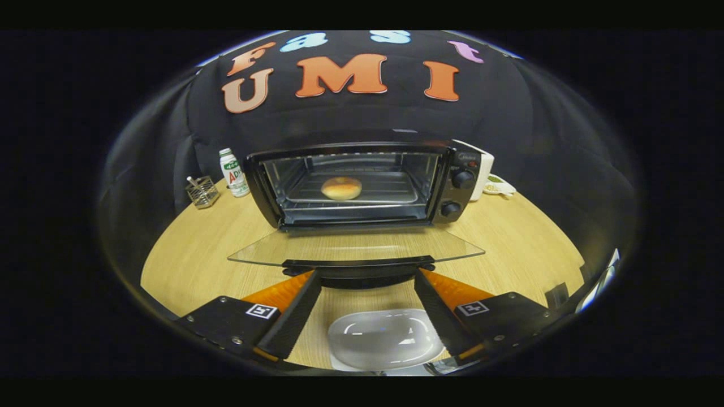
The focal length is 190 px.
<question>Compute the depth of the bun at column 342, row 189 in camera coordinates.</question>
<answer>0.339 m</answer>
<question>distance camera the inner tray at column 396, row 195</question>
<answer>0.341 m</answer>
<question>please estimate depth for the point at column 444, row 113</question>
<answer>0.664 m</answer>
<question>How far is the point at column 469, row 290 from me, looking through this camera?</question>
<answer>0.101 m</answer>
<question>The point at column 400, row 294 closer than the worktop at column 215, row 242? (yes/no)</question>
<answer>yes</answer>
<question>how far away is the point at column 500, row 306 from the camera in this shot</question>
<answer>0.066 m</answer>
